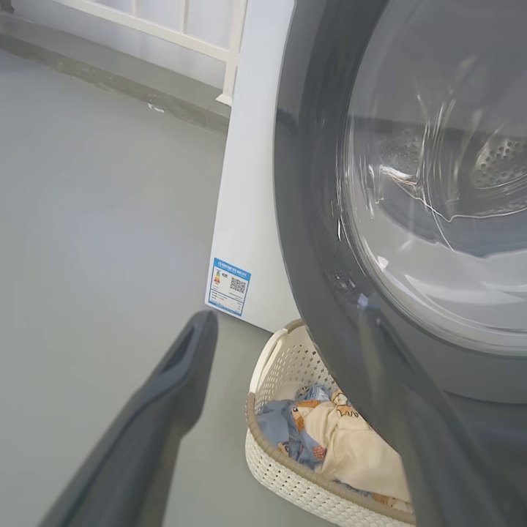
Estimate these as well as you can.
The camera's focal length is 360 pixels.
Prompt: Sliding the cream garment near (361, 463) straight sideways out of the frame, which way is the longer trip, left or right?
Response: left

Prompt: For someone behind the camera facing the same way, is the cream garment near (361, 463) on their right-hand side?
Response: yes

